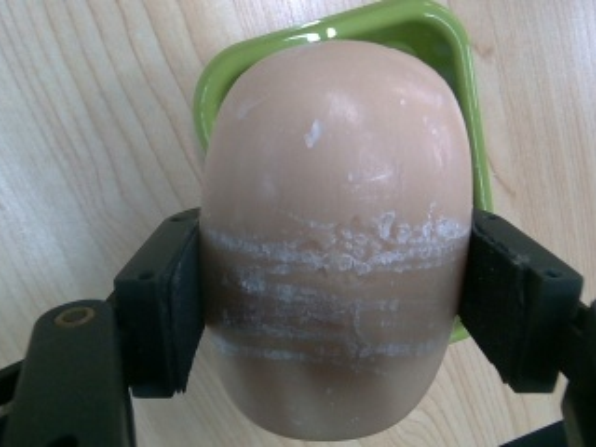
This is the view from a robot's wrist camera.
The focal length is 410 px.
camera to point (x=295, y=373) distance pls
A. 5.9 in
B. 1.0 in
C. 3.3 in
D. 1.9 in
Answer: C.
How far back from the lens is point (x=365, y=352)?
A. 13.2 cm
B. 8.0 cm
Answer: B.
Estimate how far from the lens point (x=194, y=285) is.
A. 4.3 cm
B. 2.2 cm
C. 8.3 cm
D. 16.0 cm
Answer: C.
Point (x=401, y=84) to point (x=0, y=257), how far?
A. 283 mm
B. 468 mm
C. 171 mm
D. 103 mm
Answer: C.
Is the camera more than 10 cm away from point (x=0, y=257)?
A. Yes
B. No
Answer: A.
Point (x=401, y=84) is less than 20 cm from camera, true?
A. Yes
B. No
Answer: A.
